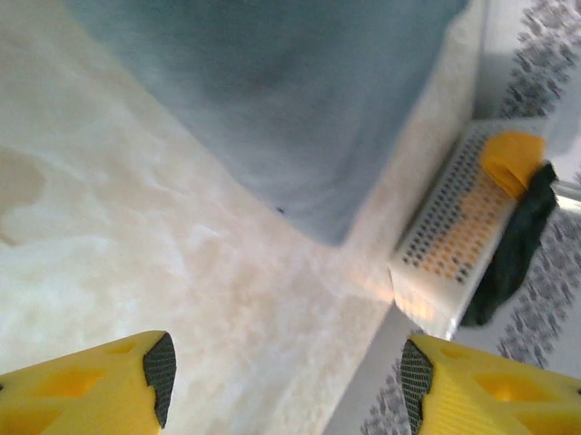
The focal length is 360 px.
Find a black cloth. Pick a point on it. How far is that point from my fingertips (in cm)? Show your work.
Where the fingertips would meet: pixel (287, 350), depth ~ 9.4 cm
Black cloth: pixel (505, 274), depth ~ 42.2 cm
Forward = object depth - fingertip depth = 42.2 - 9.4 = 32.8 cm
Right of the fingertips ~ 26.2 cm
Down from the fingertips ~ 3.0 cm
Distance = sqrt(forward**2 + right**2 + down**2) = sqrt(32.8**2 + 26.2**2 + 3.0**2) = 42.1 cm
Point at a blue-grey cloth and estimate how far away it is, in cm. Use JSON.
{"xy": [300, 91], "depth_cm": 13.1}
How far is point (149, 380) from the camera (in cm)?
7.9
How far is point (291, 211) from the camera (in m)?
0.179
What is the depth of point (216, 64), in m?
0.109
